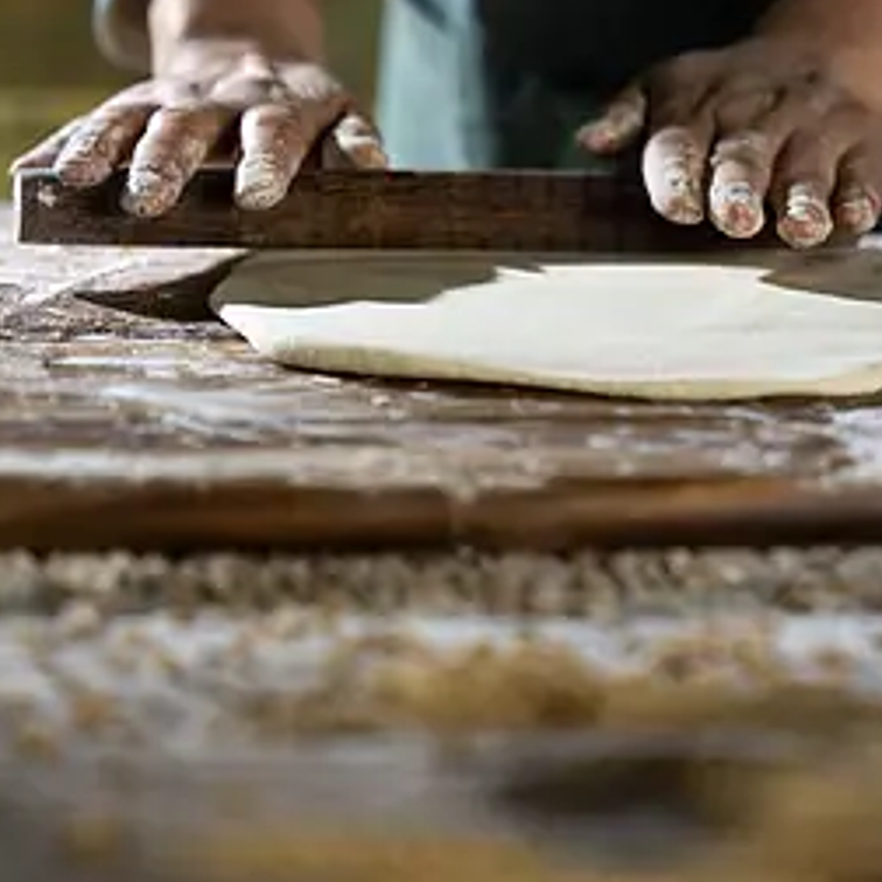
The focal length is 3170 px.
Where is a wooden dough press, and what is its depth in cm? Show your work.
Pixel: (379, 215)
Opposite edges: (22, 215), (771, 229)
Apparent span = √((771 − 22)² + (229 − 215)²) = 749 px
Physical span ≈ 28.0 cm
Depth = focal length × physical span ÷ apparent span = 3170 × 28.0 ÷ 749 = 118.5 cm
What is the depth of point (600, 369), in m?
1.014
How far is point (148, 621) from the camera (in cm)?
83.3
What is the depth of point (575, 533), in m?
0.883
